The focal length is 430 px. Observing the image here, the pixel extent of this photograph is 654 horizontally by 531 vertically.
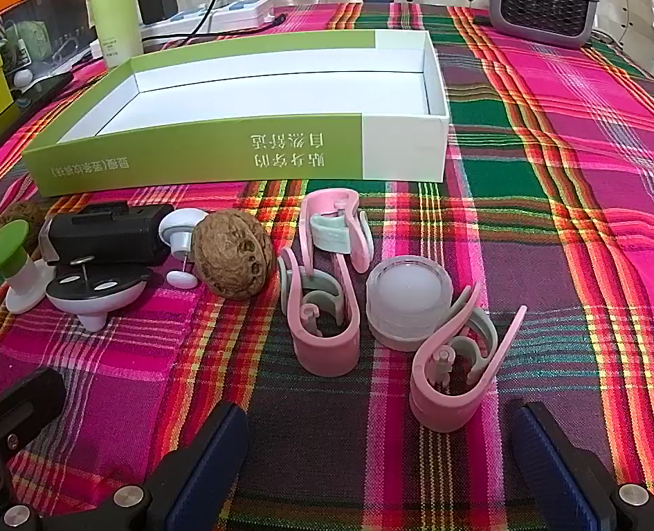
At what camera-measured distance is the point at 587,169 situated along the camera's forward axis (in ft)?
0.64

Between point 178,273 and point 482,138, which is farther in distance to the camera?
point 482,138

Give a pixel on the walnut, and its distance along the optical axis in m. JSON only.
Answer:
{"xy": [233, 261], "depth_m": 0.137}

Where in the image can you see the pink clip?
(448,382)

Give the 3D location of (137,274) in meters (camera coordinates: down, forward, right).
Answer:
(0.002, 0.151, -0.072)

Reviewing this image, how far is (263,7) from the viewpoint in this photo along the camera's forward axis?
0.45 meters

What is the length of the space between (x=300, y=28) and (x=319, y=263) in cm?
38.5

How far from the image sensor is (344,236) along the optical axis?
0.453 ft

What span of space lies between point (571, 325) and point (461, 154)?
11.4 cm

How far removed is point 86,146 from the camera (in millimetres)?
197

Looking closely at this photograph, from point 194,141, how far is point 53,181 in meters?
0.10

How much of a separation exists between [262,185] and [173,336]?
3.48 inches

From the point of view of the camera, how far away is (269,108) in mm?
263

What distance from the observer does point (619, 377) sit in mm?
113

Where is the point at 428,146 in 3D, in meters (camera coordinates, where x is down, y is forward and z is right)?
(-0.053, 0.180, 0.044)

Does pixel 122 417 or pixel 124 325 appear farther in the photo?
pixel 124 325

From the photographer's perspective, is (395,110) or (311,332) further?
(395,110)

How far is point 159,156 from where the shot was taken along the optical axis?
0.20m

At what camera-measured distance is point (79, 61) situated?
20.23 inches

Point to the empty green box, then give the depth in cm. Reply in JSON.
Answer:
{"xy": [213, 153], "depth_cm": 19.6}
